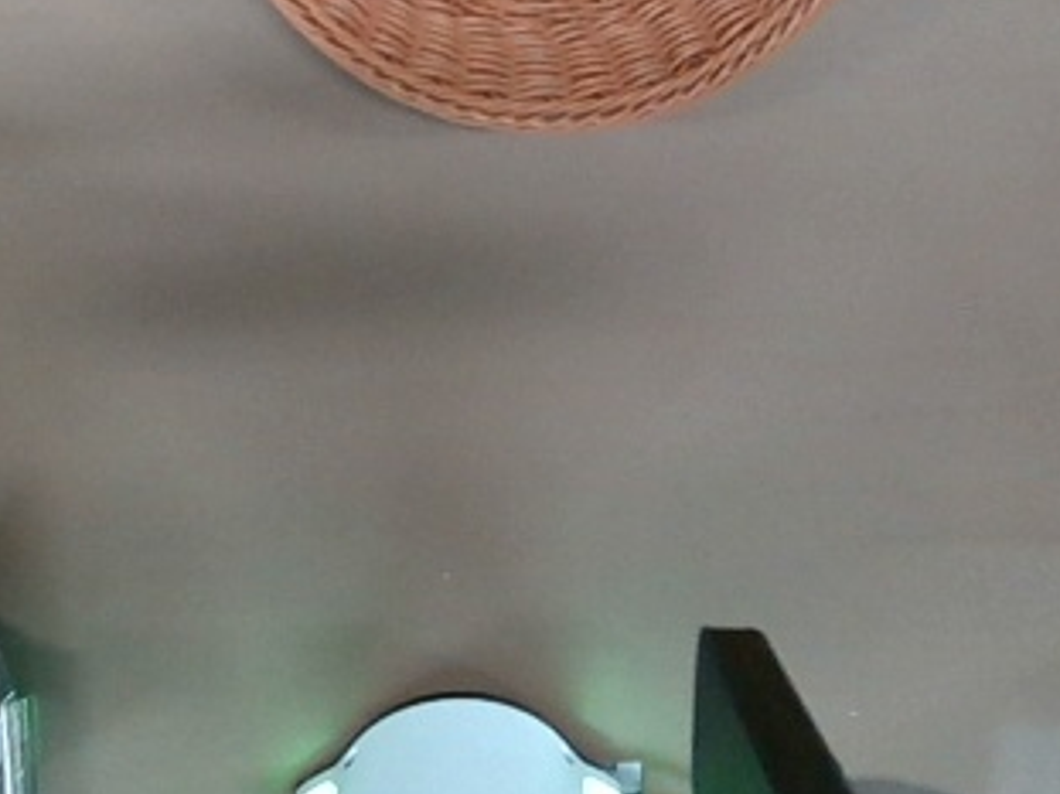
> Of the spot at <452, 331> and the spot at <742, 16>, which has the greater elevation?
the spot at <742, 16>
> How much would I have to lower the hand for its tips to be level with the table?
18.3 inches
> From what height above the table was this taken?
23.6 inches
